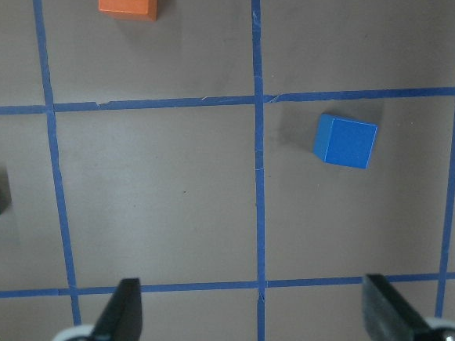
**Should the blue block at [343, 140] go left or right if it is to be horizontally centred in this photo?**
left

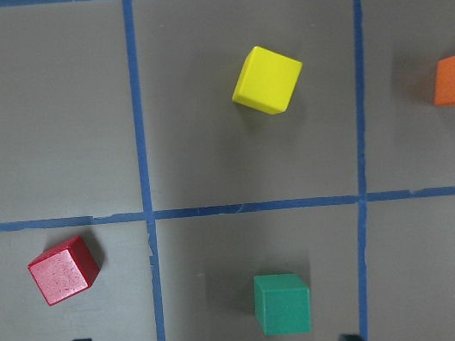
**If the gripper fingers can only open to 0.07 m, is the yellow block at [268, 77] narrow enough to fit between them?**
yes

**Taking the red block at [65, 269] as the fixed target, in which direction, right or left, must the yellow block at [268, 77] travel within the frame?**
left

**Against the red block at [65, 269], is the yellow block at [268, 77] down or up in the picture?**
up

